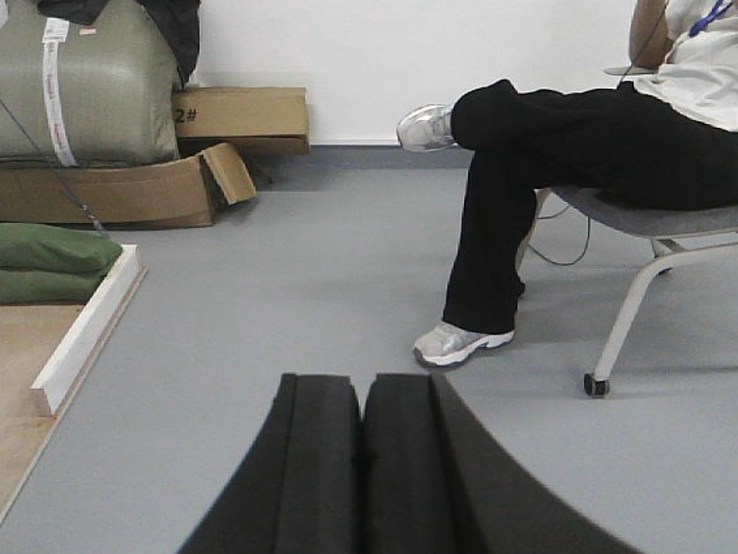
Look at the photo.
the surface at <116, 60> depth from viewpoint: 203.4 cm.
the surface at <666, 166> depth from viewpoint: 118.6 cm.
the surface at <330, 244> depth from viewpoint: 214.8 cm.
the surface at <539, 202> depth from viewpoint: 152.8 cm.
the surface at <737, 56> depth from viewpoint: 131.2 cm.
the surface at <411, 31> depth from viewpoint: 244.9 cm.
